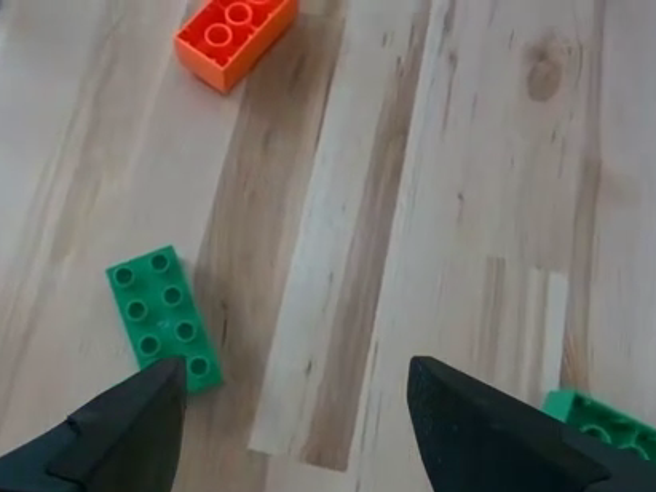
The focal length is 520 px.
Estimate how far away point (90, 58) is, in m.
0.273
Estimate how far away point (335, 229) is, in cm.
25.1
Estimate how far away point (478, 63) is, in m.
0.273
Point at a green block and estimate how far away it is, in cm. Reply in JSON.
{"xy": [162, 317], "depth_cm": 21.9}
